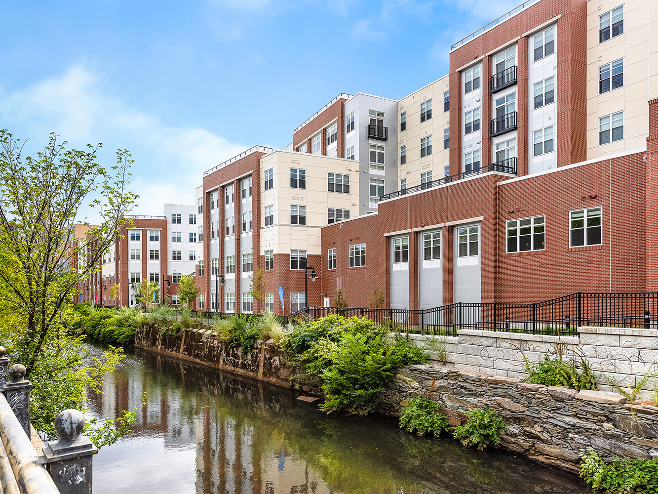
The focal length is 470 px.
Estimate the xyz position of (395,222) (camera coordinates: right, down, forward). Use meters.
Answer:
(4.49, -1.66, 32.18)

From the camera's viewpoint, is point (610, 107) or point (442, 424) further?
point (610, 107)

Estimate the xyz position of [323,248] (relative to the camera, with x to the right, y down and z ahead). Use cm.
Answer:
(-49, 11, 4250)

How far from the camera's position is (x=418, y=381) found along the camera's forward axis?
17.7 m

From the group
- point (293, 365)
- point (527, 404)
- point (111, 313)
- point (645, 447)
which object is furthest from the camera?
point (111, 313)

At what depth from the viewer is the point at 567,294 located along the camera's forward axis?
2196 centimetres

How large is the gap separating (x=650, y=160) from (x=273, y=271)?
98.5 feet

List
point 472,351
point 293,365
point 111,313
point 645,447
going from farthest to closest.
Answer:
point 111,313 → point 293,365 → point 472,351 → point 645,447

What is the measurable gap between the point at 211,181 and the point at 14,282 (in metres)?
42.8

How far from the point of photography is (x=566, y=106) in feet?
91.9

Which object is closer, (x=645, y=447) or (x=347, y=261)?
(x=645, y=447)

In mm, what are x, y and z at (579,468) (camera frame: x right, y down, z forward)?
(6719, 5920, 12686)

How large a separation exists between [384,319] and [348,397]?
3.89 metres

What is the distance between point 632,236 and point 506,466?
39.0 feet

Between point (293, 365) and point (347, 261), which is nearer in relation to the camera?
point (293, 365)

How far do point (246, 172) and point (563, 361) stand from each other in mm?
36284

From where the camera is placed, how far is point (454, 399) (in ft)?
53.5

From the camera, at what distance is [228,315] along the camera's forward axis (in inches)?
1373

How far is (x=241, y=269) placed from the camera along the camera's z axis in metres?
47.0

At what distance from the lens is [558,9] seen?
28247mm

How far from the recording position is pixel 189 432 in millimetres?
17951

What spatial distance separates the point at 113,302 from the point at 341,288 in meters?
55.4

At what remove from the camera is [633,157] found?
1964cm
